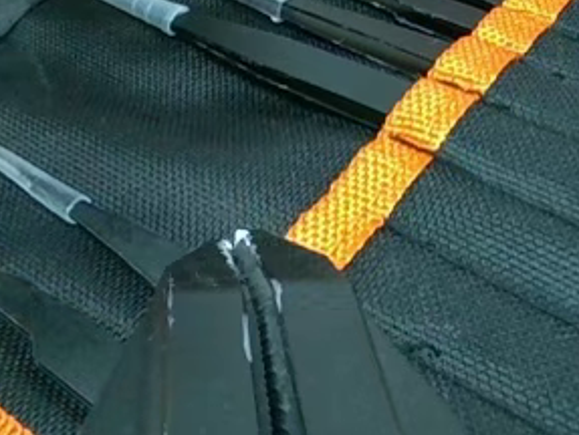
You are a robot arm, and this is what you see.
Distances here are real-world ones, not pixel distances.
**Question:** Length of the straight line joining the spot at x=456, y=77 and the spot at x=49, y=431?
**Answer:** About 8.5 centimetres, straight-line.

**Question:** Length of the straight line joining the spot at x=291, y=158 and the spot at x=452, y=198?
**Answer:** About 2.5 centimetres, straight-line.

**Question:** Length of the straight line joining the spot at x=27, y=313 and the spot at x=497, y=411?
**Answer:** About 5.9 centimetres, straight-line.

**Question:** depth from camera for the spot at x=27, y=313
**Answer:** 10.3 centimetres.

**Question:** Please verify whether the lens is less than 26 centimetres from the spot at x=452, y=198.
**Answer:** Yes.

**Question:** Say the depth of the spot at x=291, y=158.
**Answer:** It's 12.6 centimetres away.

